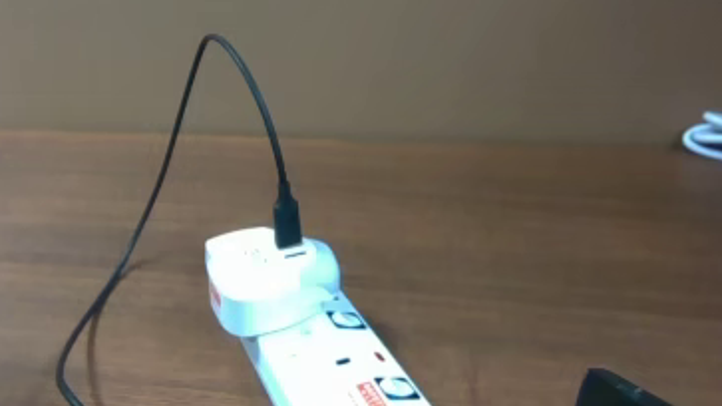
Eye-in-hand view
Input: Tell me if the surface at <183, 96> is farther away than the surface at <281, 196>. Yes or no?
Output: yes
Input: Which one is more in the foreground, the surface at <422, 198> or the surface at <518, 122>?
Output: surface at <422, 198>
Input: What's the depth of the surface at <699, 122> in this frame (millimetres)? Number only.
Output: 652
